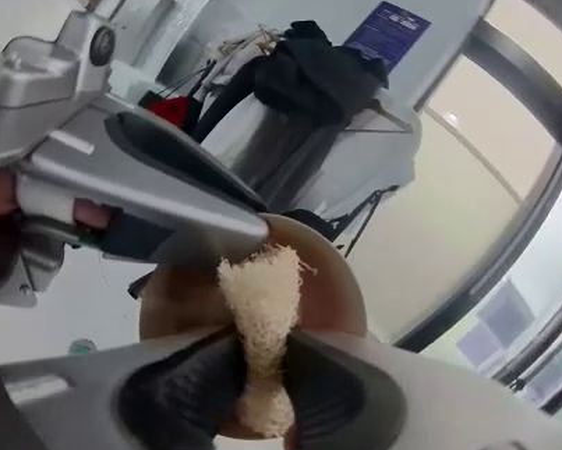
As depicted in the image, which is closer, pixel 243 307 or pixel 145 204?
pixel 145 204

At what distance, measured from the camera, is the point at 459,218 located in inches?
40.35

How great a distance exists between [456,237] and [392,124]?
36.35 inches

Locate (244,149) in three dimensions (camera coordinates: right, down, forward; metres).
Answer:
(-0.120, -0.253, 0.673)

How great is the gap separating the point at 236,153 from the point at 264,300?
0.65 m

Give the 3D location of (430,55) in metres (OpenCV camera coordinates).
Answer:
(0.725, -0.803, 0.718)

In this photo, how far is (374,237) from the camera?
47.80 inches

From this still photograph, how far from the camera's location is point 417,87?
76.7 cm

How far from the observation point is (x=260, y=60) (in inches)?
24.07

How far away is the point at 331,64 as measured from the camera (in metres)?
0.54

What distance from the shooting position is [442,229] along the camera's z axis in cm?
106.6

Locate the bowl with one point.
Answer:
(325, 279)

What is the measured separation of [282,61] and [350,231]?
603mm

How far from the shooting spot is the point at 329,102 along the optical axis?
1.724 feet

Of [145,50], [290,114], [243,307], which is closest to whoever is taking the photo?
[243,307]

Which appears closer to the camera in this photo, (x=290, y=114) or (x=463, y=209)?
(x=290, y=114)

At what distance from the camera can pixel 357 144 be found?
66.7 cm

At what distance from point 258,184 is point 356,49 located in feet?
2.27
